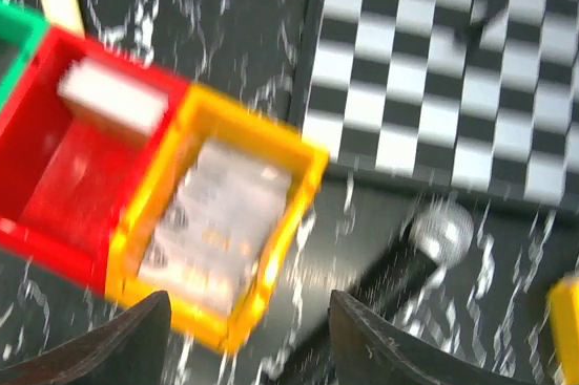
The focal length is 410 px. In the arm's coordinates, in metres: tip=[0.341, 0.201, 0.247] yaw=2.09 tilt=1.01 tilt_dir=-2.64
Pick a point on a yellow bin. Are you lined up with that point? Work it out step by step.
Yellow bin: pixel (206, 114)
Spot straight below the gripper: (246, 304)
Error right in the picture ≈ -0.032 m
Error up in the picture ≈ 0.153 m
Picture right, in the arm's axes = (cos(yaw), sin(yaw)) = (cos(2.09), sin(2.09)) = (-0.496, 0.868)
Picture up, in the arm's axes = (-sin(yaw), cos(yaw)) = (-0.868, -0.496)
Move = error right * picture right + error up * picture up = -0.032 * (-0.496, 0.868) + 0.153 * (-0.868, -0.496) = (-0.117, -0.104) m
New position = tip + move = (0.341, 0.201) + (-0.117, -0.104) = (0.224, 0.097) m
Length of the move = sqrt((-0.117)^2 + (-0.104)^2) = 0.157 m
Lined up (within 0.02 m)? 0.157 >= 0.02, so no
